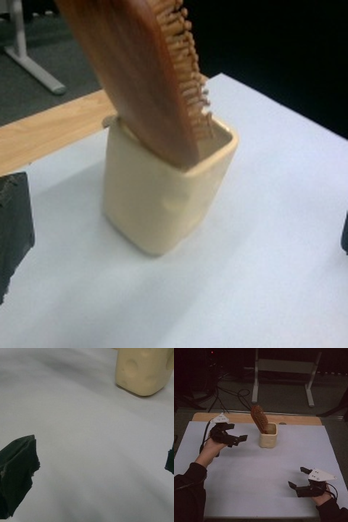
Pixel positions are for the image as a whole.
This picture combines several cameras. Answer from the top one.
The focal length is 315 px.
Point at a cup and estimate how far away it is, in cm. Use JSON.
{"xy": [170, 193], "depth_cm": 22.3}
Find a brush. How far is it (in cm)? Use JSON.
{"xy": [146, 74], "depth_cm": 14.7}
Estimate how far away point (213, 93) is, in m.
0.528
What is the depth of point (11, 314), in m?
0.230
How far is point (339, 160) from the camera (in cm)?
46.0
